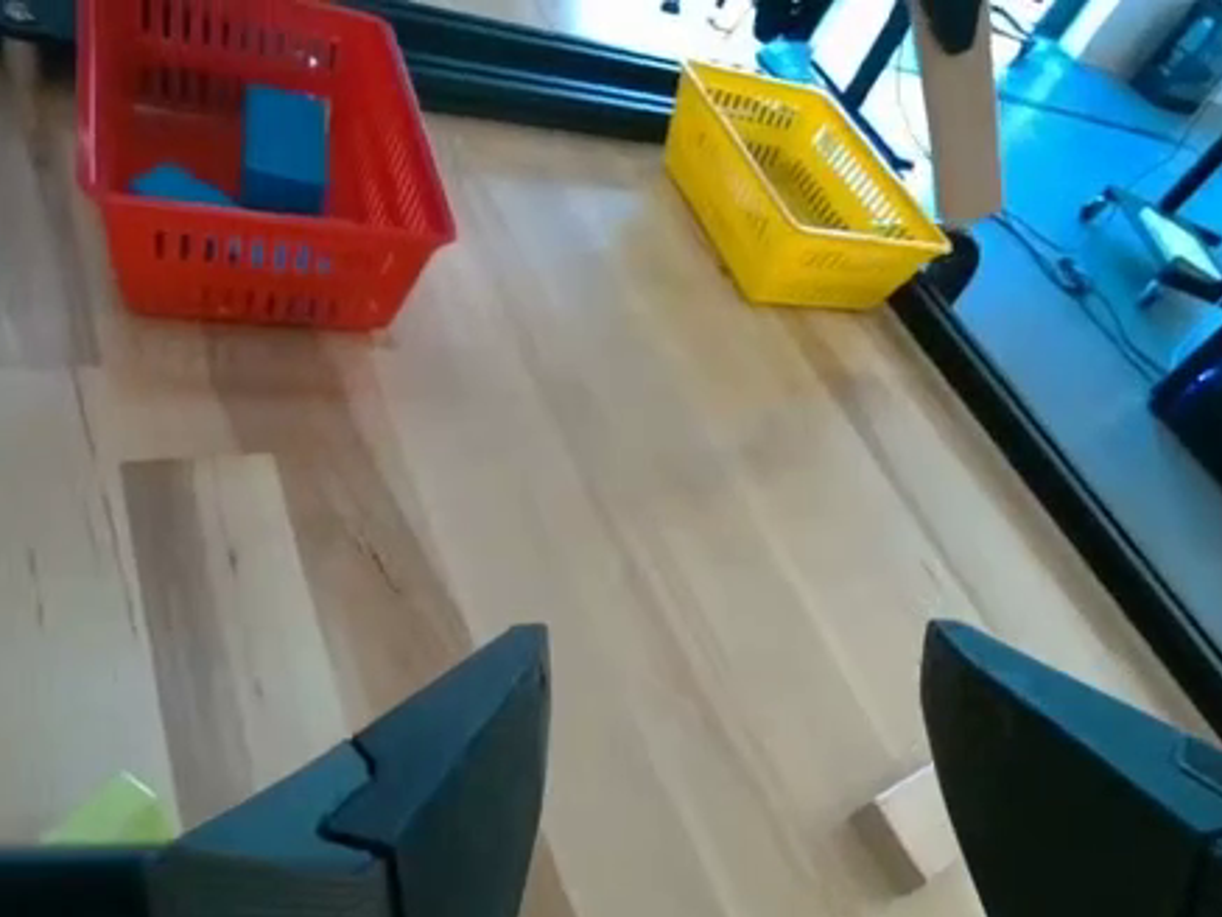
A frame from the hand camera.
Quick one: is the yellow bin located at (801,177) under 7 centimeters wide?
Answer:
No
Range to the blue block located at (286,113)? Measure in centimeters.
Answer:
36.4 centimeters
